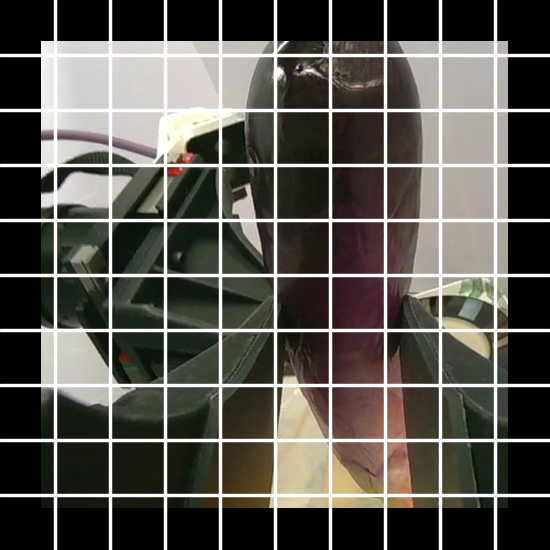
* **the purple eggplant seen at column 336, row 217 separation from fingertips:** 0.047 m.
